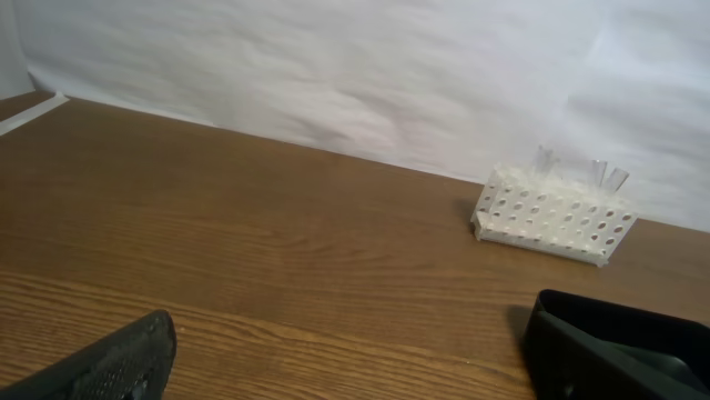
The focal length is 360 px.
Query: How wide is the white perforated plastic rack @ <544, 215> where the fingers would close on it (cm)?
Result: Roughly 9.4 centimetres.
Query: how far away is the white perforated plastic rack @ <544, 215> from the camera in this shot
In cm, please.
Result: Estimated at 45.6 centimetres.
